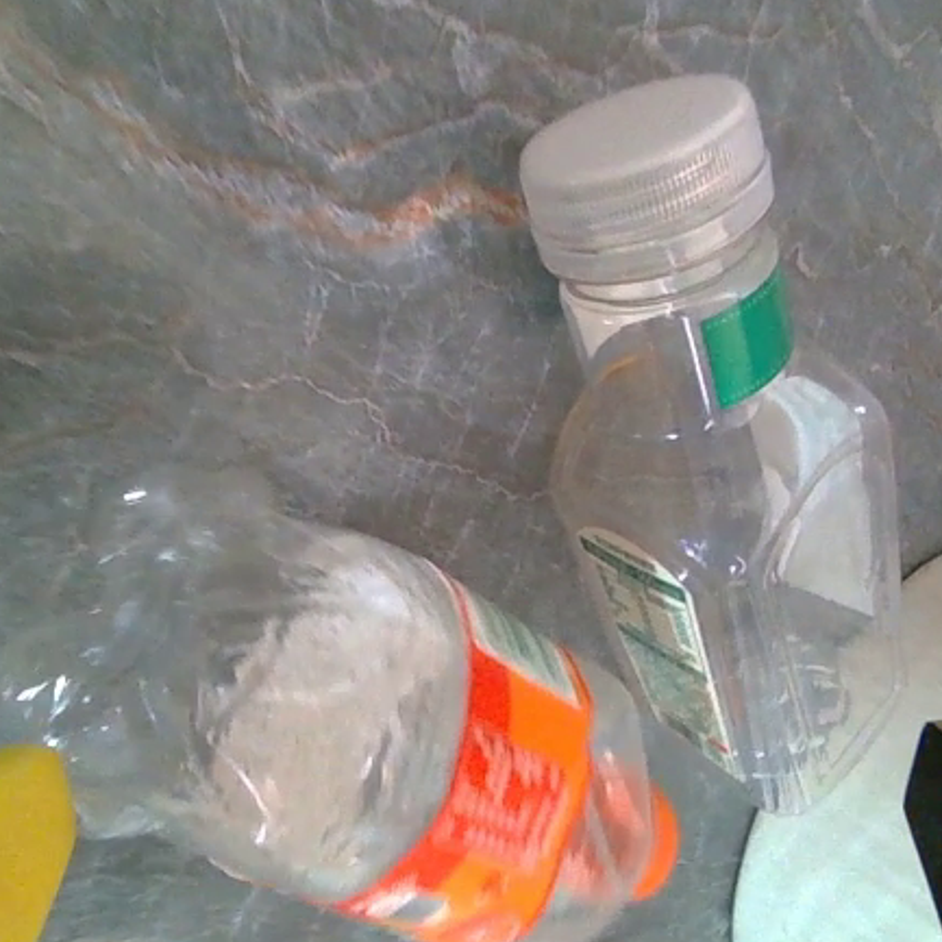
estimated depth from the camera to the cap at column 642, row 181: 13 centimeters.
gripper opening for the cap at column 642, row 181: 4 centimeters.
